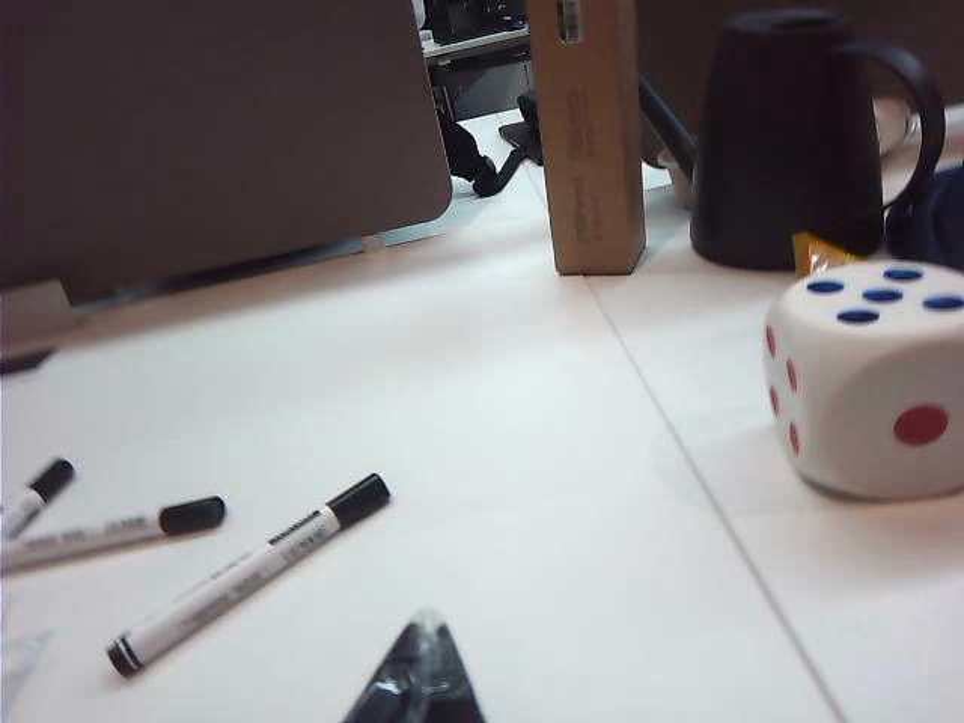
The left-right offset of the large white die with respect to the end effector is 0.154 m right.
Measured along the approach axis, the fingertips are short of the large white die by 0.170 m.
